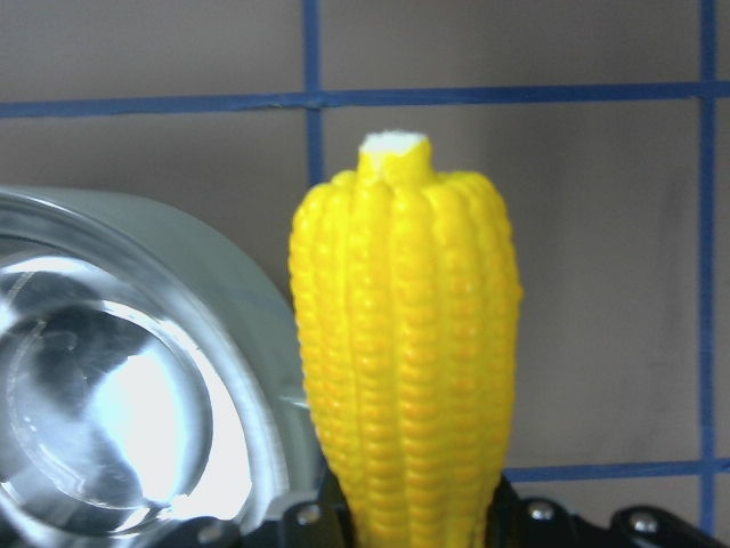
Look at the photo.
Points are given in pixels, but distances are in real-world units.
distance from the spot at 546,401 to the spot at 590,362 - 3.7 centimetres
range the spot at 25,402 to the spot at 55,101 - 17.7 centimetres
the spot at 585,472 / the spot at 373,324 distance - 29.9 centimetres
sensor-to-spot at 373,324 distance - 10.4 centimetres
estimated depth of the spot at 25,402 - 29.5 centimetres
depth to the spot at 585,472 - 34.2 centimetres
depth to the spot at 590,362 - 33.5 centimetres
